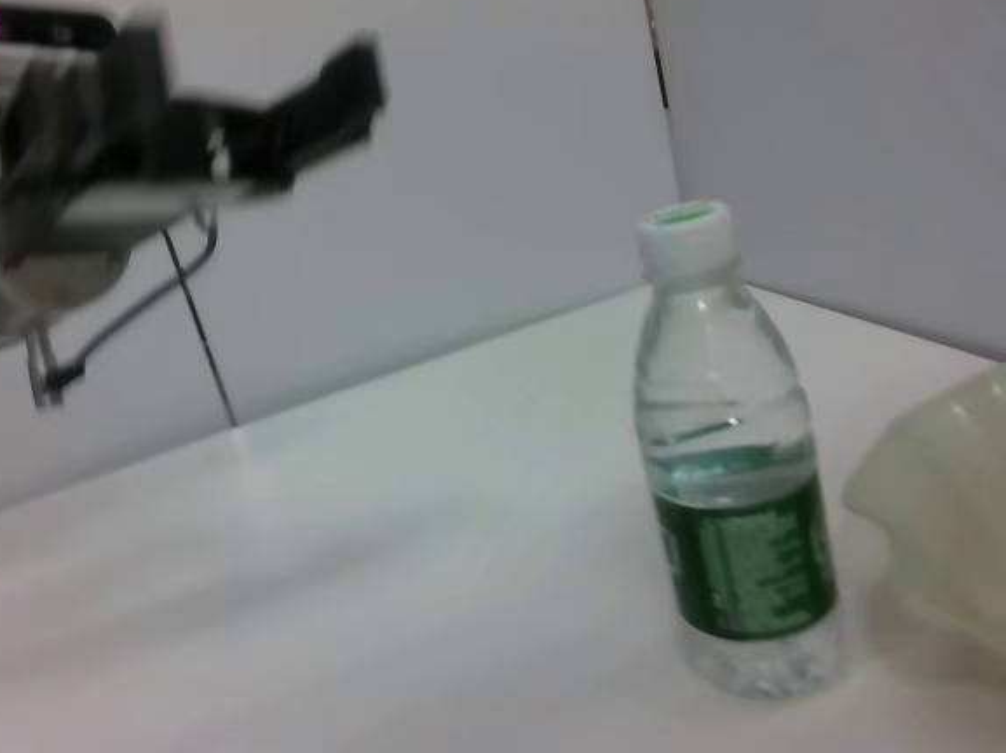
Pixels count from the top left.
Q1. Let's figure out how wide the bottle at (720,405) is. No need to be exact.
A1. The bottle at (720,405) measures 58 mm across.

Q2. Need the bottle at (720,405)'s length. No need to be exact.
A2. The longest side of the bottle at (720,405) is approximately 180 mm.

Q3. Compute the depth of the bottle at (720,405) in camera coordinates. No need to be exact.
A3. From the lens, the bottle at (720,405) is about 353 mm away.

